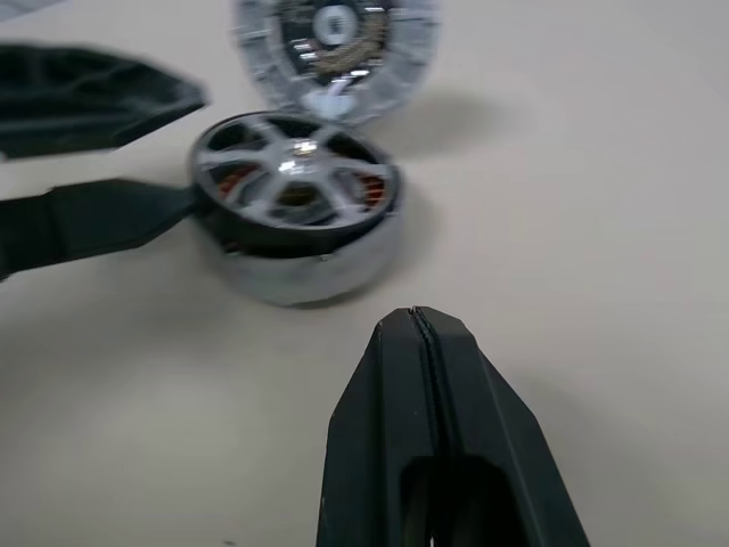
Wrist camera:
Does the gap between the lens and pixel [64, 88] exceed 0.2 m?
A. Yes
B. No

B

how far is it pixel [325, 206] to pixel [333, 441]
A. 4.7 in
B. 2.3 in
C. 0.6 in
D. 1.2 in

A

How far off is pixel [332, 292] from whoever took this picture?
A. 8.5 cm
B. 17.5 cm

B

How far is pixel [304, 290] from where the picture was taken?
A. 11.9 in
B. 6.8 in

B

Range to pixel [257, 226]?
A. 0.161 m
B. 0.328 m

A

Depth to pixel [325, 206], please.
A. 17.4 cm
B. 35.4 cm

A

